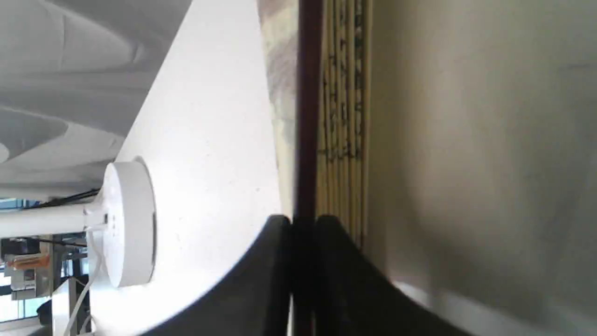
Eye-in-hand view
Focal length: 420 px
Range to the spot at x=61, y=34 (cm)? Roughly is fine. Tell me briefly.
The distance between the lens and the spot at x=61, y=34 is 140 cm.
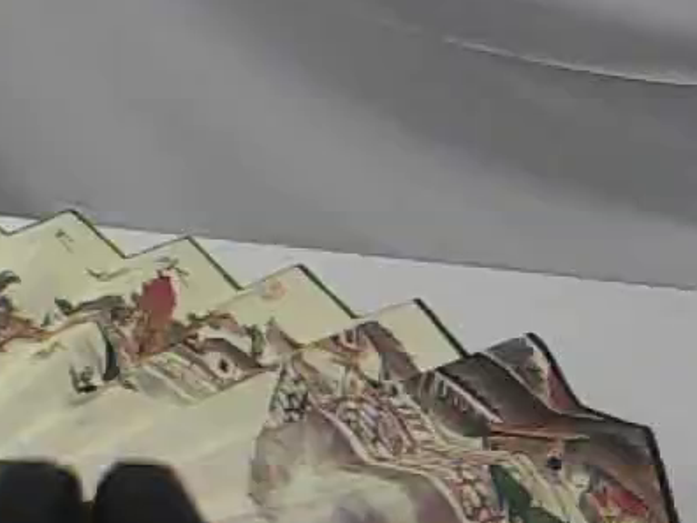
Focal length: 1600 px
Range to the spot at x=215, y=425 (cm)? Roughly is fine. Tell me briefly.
The distance between the lens and the spot at x=215, y=425 is 53 cm.
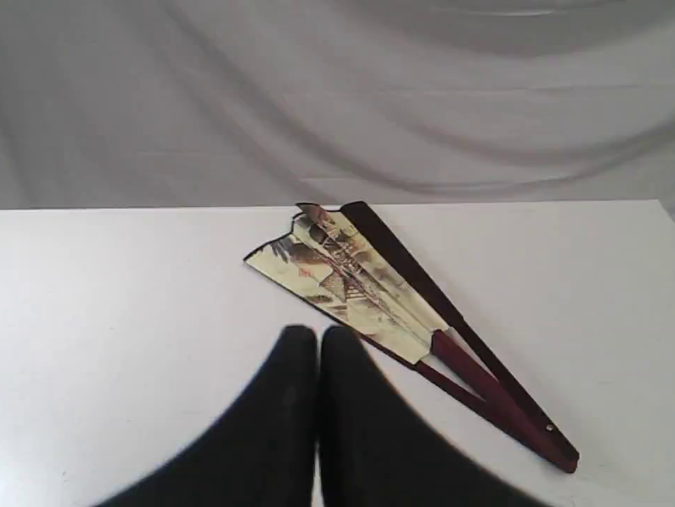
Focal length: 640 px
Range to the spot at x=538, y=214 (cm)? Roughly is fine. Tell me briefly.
The distance between the lens and the spot at x=538, y=214 is 68 cm.
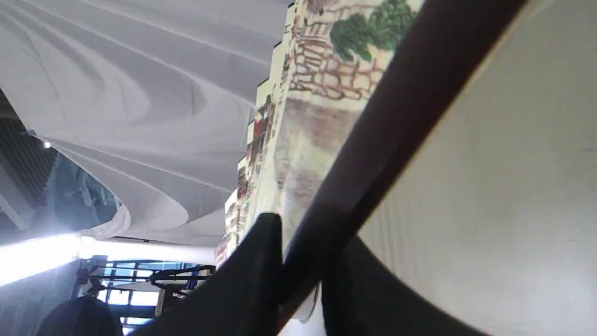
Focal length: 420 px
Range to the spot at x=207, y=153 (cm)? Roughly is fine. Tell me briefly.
The distance between the lens and the spot at x=207, y=153 is 208 cm.
